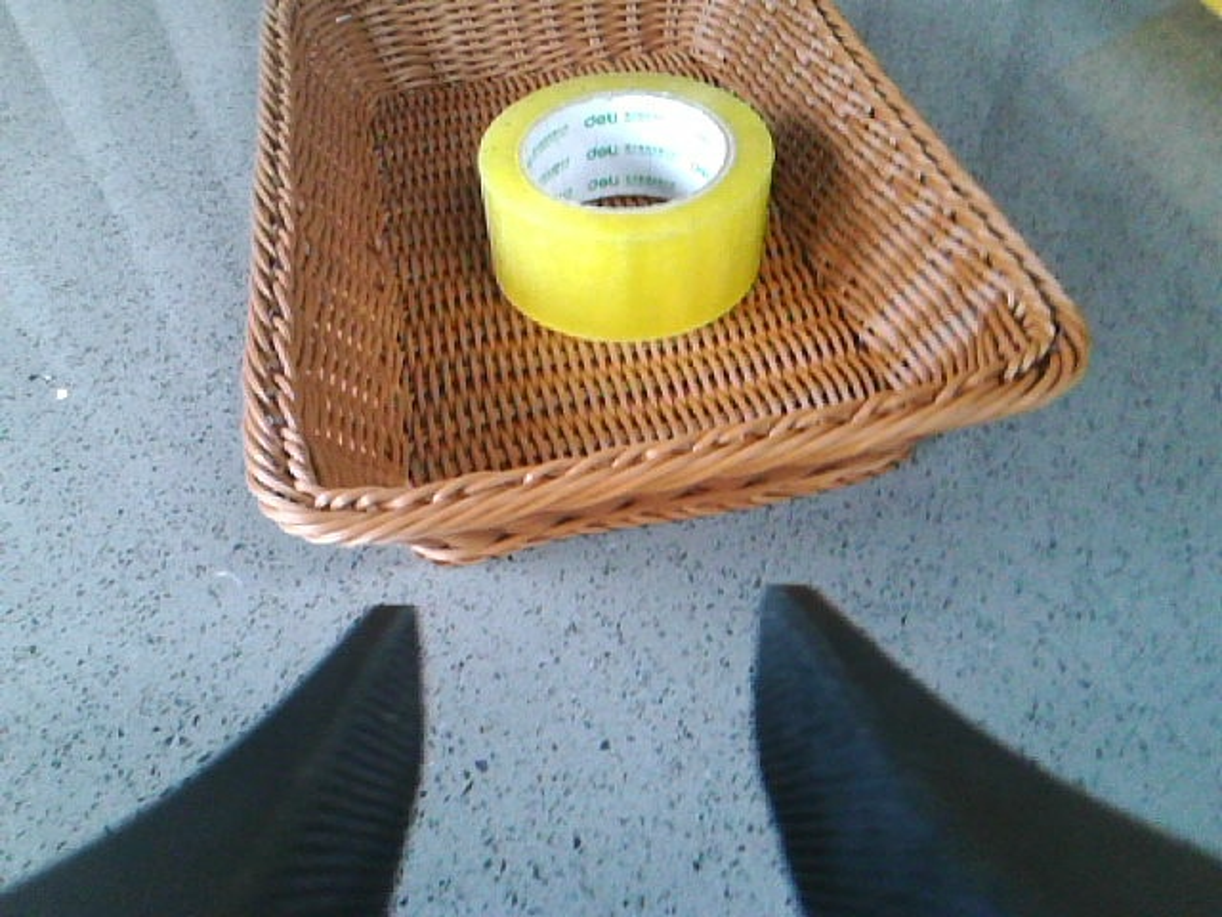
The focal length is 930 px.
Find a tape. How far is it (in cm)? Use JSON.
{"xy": [642, 272], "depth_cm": 32.5}
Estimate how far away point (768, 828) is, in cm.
24.8
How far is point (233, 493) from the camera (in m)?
0.326
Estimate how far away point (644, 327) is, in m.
0.345
